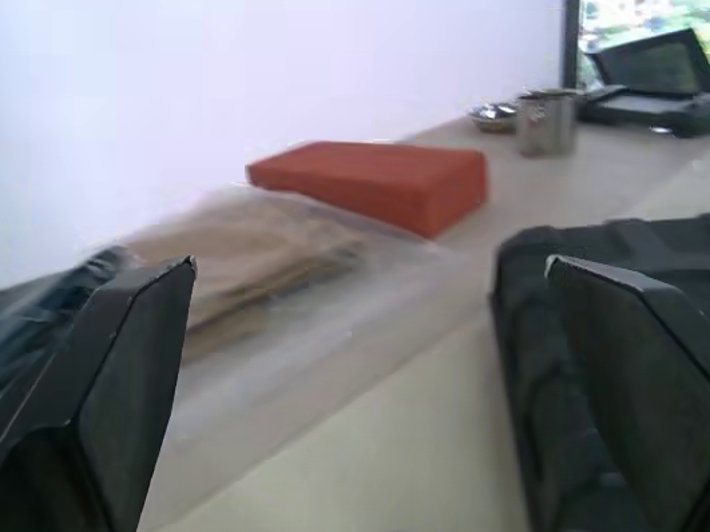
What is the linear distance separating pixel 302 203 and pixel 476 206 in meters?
0.162

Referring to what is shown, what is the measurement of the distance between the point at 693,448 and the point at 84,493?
7.5 cm

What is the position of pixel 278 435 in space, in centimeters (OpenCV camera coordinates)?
(-3.7, 8.1, 25.5)

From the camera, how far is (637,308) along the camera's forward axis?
0.257 ft

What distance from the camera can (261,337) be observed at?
32.6 centimetres

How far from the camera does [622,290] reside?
8.2 centimetres

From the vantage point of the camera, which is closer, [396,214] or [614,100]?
[396,214]

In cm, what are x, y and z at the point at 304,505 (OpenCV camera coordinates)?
(-2.1, 9.8, 21.8)

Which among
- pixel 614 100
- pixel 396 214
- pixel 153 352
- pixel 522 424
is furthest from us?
pixel 614 100

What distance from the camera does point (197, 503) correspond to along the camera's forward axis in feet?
0.746

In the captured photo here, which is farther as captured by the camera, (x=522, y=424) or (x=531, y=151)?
(x=531, y=151)

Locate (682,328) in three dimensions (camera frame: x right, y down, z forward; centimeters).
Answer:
(4.4, 0.8, 7.2)

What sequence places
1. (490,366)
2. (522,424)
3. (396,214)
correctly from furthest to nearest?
(396,214) → (490,366) → (522,424)

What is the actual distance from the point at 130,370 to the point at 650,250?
0.261 meters

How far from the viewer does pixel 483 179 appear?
504mm

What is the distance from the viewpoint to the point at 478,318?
12.51 inches

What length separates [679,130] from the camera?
0.614 metres

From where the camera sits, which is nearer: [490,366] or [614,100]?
[490,366]

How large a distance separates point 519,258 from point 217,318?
0.609 ft

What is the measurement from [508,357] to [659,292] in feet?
0.501

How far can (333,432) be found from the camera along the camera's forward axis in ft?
0.822

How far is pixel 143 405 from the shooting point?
2.97 inches
